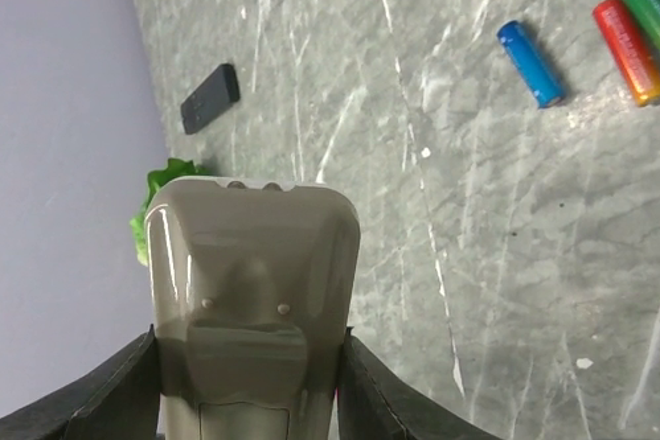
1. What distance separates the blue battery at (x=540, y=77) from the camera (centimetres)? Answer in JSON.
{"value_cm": 22.6}
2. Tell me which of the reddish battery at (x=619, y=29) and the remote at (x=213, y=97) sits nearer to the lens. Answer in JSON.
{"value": "reddish battery"}
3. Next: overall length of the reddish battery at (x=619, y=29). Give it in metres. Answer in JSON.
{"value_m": 0.043}
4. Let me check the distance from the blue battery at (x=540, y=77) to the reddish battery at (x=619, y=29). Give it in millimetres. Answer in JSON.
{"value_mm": 35}
